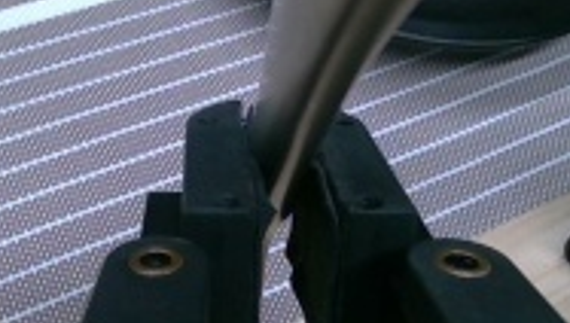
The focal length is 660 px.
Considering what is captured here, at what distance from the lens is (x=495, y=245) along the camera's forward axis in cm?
24.6

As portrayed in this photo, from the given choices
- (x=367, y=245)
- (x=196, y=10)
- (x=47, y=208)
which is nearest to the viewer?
(x=367, y=245)

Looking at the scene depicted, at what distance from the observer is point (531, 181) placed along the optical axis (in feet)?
0.86

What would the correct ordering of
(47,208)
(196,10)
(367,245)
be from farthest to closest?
1. (196,10)
2. (47,208)
3. (367,245)

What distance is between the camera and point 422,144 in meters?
0.26

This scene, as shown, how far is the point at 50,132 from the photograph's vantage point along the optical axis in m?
0.24

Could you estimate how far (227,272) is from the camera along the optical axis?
8.0 cm

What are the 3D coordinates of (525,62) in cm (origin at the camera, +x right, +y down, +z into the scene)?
(10.2, -4.3, 29.2)

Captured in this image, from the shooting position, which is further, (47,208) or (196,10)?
(196,10)

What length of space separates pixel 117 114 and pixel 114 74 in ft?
0.06

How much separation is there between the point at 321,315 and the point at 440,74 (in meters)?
0.21

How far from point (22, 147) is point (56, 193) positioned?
0.02m

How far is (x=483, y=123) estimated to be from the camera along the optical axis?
0.893 feet

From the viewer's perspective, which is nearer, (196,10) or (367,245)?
(367,245)

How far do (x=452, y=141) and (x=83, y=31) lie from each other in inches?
6.04

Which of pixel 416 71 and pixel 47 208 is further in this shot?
pixel 416 71

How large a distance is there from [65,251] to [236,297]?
153 millimetres

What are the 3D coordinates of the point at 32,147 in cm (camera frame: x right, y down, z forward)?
(-9.2, -0.5, 23.3)

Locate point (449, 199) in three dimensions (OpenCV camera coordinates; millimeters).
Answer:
(60, 14, 252)

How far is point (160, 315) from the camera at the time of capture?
0.208 ft

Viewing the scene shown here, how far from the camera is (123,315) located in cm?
6.3

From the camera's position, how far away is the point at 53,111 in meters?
0.24
